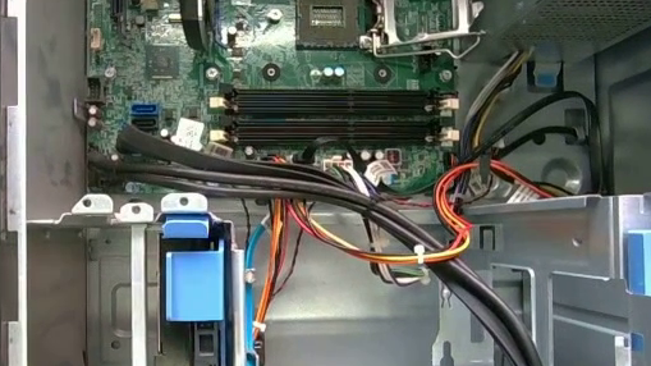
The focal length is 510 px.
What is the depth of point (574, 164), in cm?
35.4
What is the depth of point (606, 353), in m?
0.20
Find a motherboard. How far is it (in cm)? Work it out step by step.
Pixel: (232, 18)
Endpoints: (87, 51), (438, 51)
Size in the image = 438 − 87 = 351 px
Physical size ≈ 22.8 cm
Distance from the camera = focal length × physical size ÷ size in the image = 510 × 22.8 ÷ 351 = 33.1 cm
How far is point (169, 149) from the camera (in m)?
0.26
